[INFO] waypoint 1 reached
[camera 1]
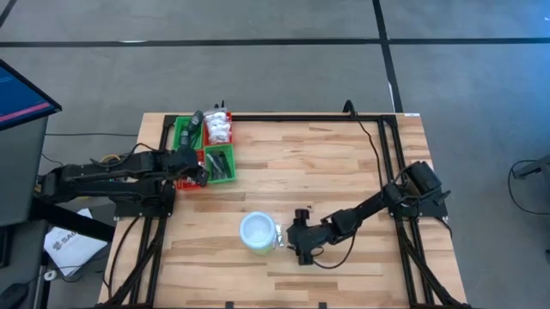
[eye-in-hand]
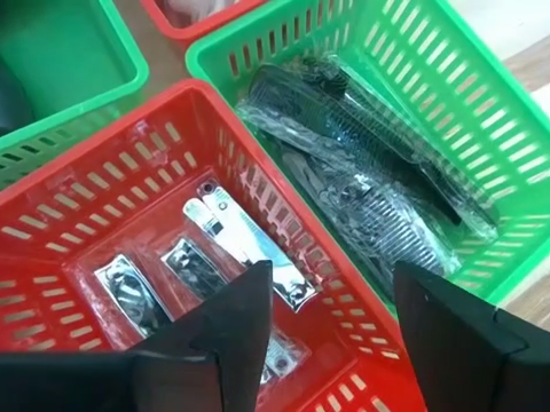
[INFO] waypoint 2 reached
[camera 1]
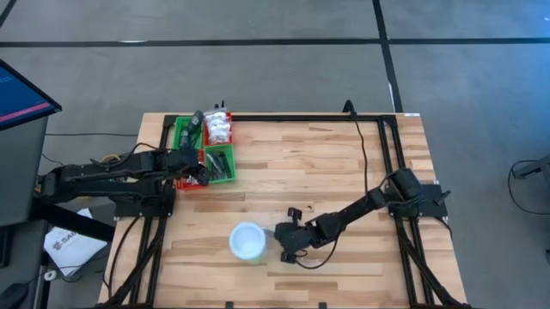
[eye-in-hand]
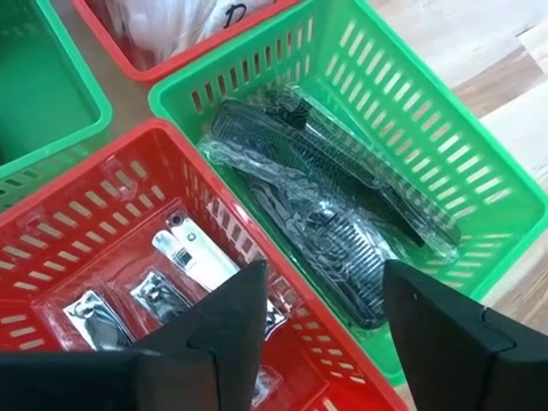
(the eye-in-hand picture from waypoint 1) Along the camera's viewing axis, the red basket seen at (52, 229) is 16.1 centimeters out.
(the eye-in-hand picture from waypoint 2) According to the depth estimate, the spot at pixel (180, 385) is 4.4 centimeters from the camera.
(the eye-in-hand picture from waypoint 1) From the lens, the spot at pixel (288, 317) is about 18.1 centimeters away.
